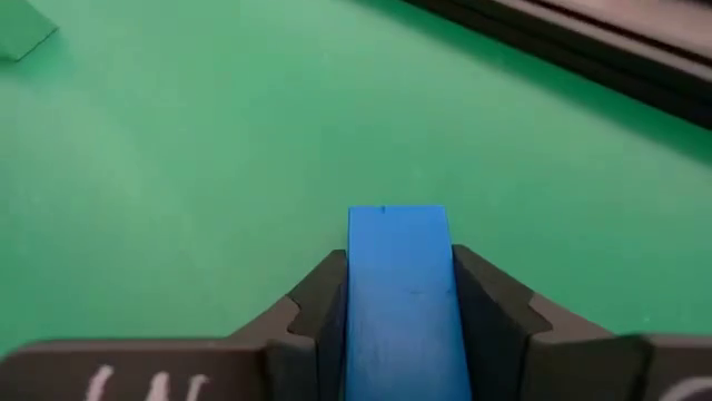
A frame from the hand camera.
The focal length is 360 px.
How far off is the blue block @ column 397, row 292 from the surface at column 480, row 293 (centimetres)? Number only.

2.5

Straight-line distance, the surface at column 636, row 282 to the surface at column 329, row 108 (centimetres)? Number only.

11.7

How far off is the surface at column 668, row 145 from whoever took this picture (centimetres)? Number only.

12.8

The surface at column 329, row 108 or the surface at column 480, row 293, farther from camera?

surface at column 329, row 108

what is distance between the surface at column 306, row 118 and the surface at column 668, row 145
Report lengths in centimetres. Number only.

13.2

